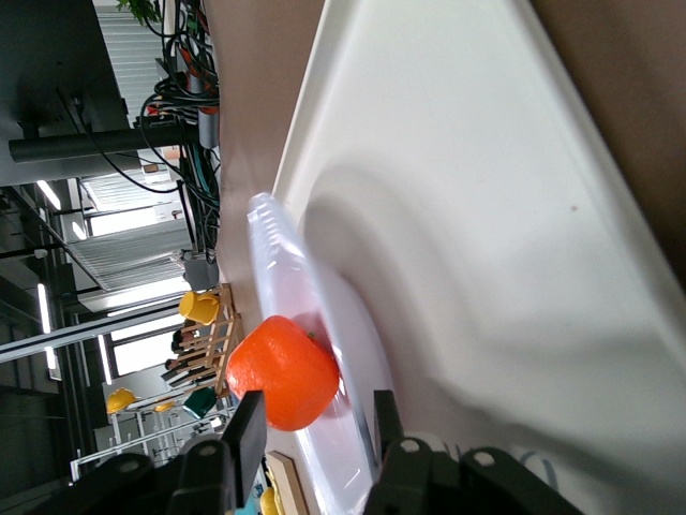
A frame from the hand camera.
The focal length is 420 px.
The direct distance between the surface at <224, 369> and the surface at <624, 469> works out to 102 centimetres.
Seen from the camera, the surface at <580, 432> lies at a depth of 11 centimetres.
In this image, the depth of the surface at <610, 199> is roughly 9 centimetres.
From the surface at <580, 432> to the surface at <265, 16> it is 31 centimetres.
